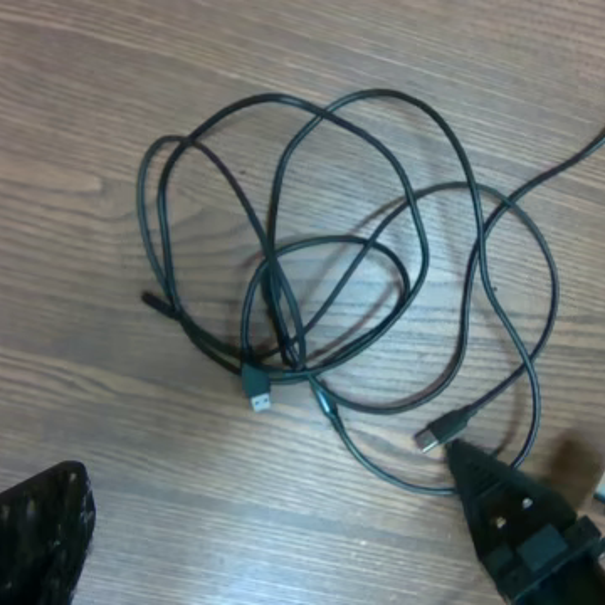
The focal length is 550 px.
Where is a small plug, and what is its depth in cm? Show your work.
Position in the image: (256, 380)
Edge pixels: (254, 366), (257, 410)
Span in pixels = √((257 − 254)² + (410 − 366)²) = 44 px
True span ≈ 3.1 cm
Distance = focal length × true span ÷ span in pixels = 550 × 3.1 ÷ 44 = 38.8 cm
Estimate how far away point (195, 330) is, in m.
0.369
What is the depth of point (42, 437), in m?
0.358
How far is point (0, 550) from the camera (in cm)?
7.1
